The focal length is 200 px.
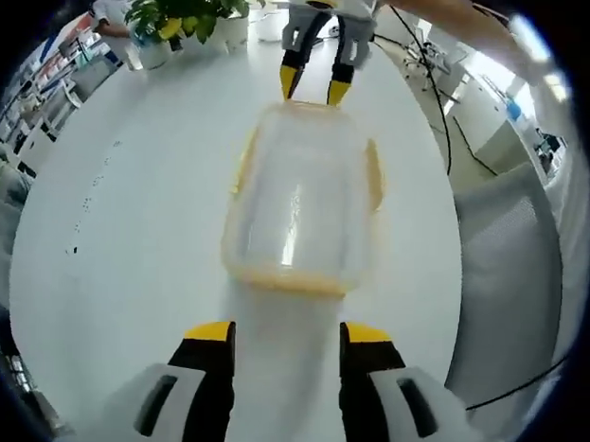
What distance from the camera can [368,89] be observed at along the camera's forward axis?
13.63 inches

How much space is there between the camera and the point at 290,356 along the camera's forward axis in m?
0.163

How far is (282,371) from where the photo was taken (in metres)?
0.156

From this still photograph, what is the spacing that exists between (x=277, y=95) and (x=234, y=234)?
25.8 cm

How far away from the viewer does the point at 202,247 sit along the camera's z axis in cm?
19.4

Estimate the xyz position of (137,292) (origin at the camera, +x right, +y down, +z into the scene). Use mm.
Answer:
(-179, 80, 165)

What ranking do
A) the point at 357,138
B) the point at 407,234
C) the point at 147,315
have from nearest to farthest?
the point at 147,315
the point at 407,234
the point at 357,138

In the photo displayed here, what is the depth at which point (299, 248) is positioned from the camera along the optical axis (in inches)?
8.06

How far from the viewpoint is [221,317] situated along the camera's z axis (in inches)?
6.72

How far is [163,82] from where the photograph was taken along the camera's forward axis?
32.6 centimetres

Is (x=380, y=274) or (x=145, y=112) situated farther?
(x=145, y=112)

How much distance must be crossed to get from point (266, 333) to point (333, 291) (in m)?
0.080

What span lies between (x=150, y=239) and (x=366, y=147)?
314 mm

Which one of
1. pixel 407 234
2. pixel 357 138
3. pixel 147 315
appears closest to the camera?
pixel 147 315

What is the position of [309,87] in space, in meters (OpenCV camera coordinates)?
(0.029, -0.256, 0.322)

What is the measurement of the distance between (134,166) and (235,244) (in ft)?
0.710

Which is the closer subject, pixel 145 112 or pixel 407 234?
pixel 407 234

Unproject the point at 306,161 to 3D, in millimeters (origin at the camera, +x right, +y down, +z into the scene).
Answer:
(15, -76, 247)

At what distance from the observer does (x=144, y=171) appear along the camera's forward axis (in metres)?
0.224

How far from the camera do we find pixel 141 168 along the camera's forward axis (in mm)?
225

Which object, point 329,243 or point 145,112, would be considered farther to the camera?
point 145,112

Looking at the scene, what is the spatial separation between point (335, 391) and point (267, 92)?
44.8 cm

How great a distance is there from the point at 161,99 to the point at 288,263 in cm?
41.8
